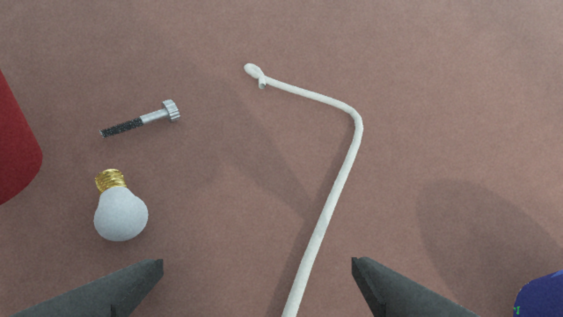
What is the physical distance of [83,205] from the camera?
132 millimetres

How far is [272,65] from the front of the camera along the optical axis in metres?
0.242

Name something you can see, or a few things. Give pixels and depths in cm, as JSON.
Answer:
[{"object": "bolt", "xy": [165, 112], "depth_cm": 17.0}, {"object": "bulb", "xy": [118, 208], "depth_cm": 11.3}]

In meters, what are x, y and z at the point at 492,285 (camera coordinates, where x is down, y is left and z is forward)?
(0.066, -0.109, 0.138)

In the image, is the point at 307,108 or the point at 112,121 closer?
the point at 112,121

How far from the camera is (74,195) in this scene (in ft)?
0.444

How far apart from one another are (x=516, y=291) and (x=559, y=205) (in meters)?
0.089

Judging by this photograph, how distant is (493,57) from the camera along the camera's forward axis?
1.083 feet

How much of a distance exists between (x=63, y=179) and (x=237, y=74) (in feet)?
0.460

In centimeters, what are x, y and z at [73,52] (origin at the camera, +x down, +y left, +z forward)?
(-8.3, 16.3, 21.0)

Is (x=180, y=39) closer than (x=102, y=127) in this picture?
No

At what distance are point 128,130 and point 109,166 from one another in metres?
0.029

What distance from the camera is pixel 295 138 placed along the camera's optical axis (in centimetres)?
18.5

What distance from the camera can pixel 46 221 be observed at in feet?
0.410

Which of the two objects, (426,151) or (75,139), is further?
(426,151)

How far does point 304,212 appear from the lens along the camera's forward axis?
149mm

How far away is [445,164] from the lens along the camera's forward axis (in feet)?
0.630

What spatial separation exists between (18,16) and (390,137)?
328 millimetres
